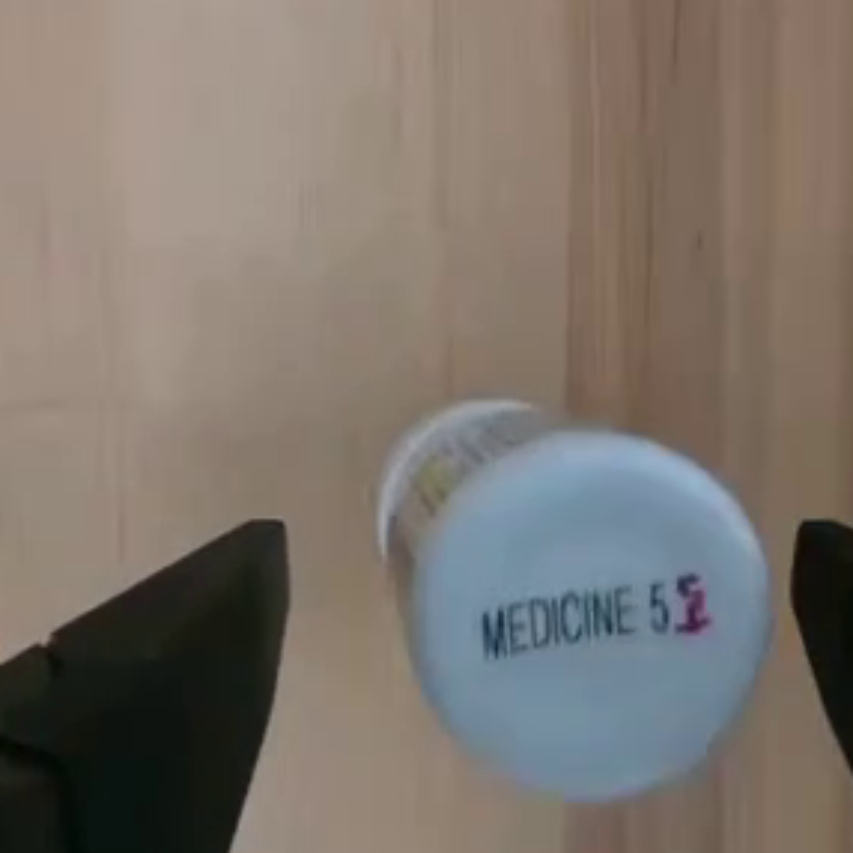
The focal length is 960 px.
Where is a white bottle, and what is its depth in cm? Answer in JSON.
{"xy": [571, 547], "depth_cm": 8.7}
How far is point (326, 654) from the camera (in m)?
0.152
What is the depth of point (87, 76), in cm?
14.4
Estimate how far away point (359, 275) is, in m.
0.149
